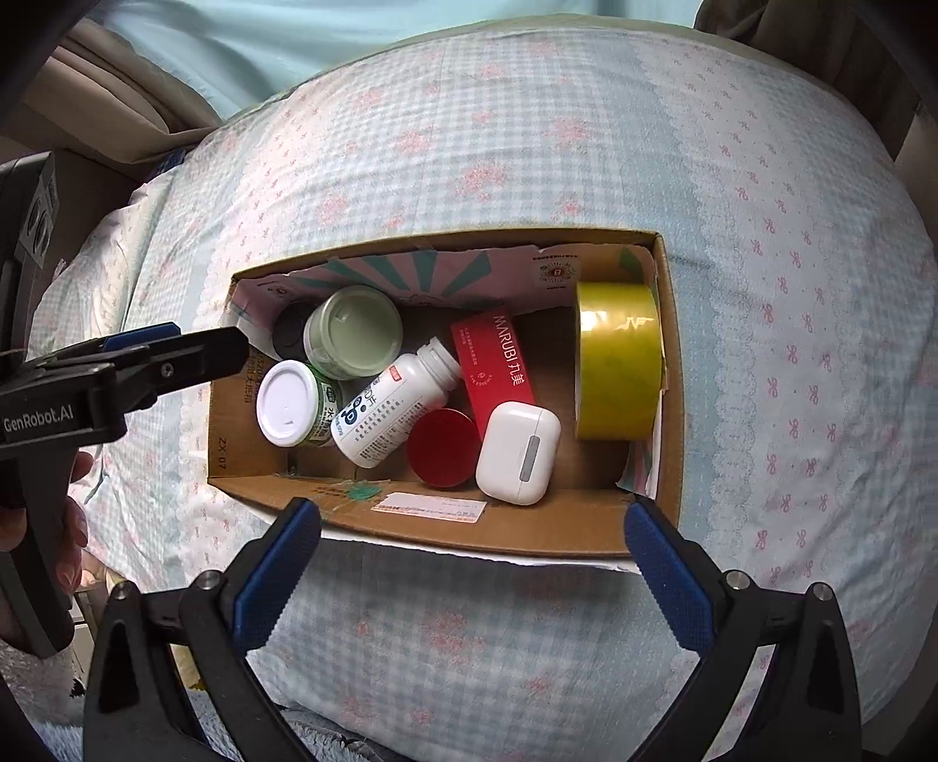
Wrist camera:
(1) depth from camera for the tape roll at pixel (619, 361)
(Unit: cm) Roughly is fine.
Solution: I'd say 16 cm.
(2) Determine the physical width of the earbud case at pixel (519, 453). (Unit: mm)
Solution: That'd be about 43 mm.
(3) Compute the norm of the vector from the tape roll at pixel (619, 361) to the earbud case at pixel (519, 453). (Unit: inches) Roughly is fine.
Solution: approx 3 in
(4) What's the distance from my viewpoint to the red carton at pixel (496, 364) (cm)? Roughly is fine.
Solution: I'd say 23 cm.
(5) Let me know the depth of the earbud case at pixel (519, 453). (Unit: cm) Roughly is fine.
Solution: The camera is 20 cm from the earbud case at pixel (519, 453).
